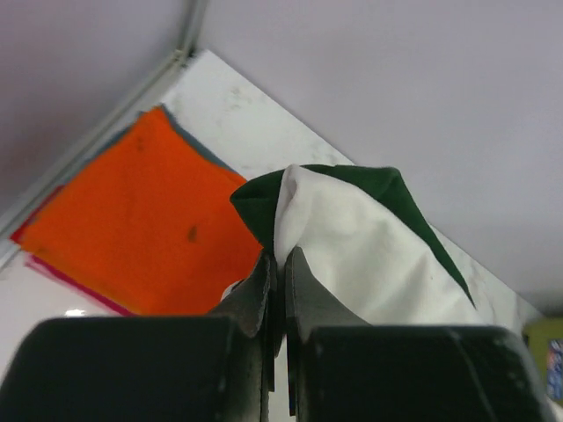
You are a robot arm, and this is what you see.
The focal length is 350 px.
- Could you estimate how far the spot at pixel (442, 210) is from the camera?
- ~72.1 cm
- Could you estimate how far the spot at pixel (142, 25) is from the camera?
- ~47.3 cm
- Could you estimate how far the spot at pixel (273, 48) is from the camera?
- ~58.0 cm
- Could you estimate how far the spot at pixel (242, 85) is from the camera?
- ~64.7 cm
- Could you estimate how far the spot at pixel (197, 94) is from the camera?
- ~60.0 cm
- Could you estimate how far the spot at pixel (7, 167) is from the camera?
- ~40.3 cm
